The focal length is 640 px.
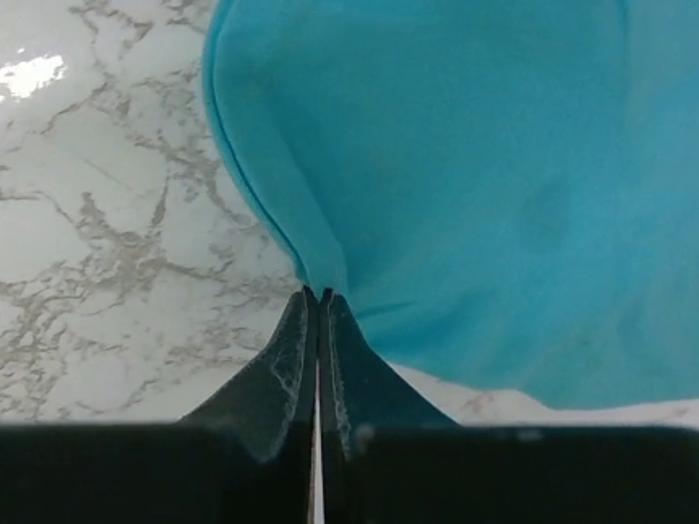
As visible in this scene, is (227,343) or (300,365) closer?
(300,365)

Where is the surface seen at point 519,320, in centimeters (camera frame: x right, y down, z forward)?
(6.0, 2.0, 22.7)

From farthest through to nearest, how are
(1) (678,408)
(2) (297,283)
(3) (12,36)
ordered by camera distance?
(1) (678,408) > (2) (297,283) > (3) (12,36)

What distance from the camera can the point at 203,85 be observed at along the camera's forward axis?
0.160 metres

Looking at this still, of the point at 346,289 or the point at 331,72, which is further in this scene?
the point at 346,289

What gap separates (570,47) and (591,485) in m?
0.177

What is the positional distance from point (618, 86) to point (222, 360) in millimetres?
151

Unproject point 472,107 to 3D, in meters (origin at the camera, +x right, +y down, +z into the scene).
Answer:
(0.036, -0.046, 0.187)

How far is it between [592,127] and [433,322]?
0.267ft

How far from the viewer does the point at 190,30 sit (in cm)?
15.3

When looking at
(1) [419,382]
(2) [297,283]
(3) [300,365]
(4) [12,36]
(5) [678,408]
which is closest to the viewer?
(3) [300,365]

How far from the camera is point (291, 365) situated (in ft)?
0.326

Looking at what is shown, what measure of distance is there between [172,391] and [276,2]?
0.122 metres

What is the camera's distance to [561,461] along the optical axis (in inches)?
1.34

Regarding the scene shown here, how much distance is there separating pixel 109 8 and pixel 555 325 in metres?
0.179

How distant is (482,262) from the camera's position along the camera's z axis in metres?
0.213

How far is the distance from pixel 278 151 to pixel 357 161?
2.4 centimetres

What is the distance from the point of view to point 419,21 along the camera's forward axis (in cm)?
17.0

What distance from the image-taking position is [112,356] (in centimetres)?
19.0

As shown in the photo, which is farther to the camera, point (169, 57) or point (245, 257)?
point (245, 257)

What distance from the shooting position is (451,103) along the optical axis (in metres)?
0.184

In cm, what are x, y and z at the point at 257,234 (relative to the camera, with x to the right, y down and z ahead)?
(-2.7, -0.8, 18.5)

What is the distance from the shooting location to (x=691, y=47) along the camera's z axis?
19.8cm
